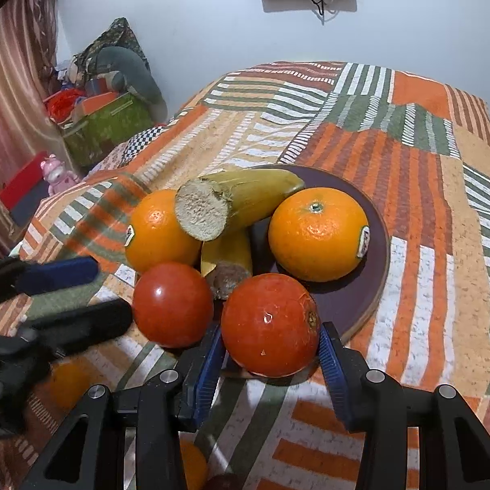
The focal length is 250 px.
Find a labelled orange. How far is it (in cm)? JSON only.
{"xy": [318, 233], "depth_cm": 13.6}
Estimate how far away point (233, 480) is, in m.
0.093
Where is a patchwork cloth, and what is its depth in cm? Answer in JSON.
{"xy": [469, 315], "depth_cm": 12.7}
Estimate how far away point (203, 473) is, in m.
0.090
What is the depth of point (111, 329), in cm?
8.6
